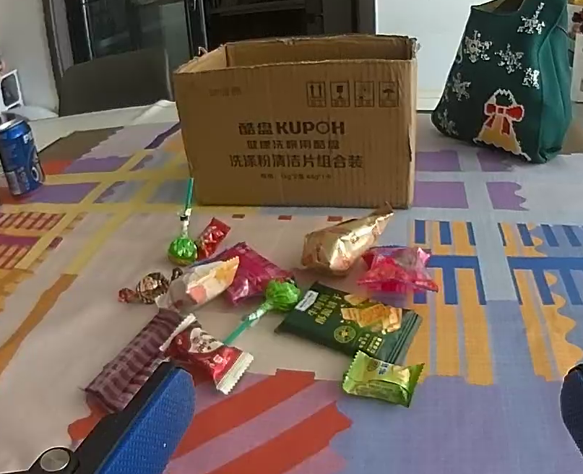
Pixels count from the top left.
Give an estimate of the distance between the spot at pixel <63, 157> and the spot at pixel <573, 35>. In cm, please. 362.2cm
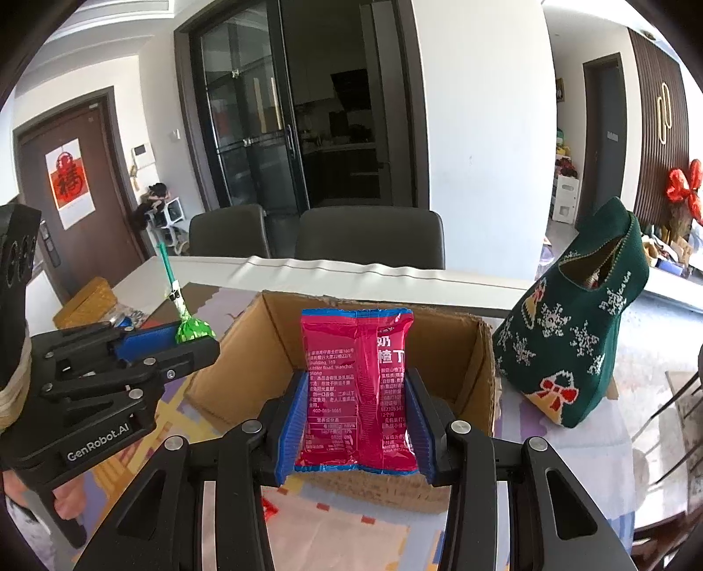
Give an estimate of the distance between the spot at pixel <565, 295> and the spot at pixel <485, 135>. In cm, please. 107.5cm
